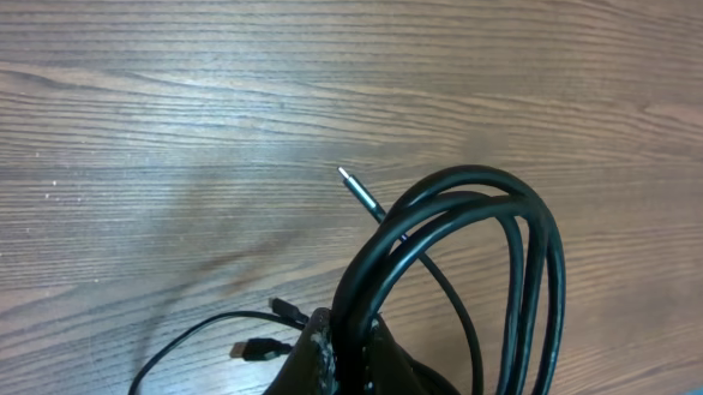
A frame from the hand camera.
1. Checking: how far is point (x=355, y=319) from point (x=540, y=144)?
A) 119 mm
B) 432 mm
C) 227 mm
B
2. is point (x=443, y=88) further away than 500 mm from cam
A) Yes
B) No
B
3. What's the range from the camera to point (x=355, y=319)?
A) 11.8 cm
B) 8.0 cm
B
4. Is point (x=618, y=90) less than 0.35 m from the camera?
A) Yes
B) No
B
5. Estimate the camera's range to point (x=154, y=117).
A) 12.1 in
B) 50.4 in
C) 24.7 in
A
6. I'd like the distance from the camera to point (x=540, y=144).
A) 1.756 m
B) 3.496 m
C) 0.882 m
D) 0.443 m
D
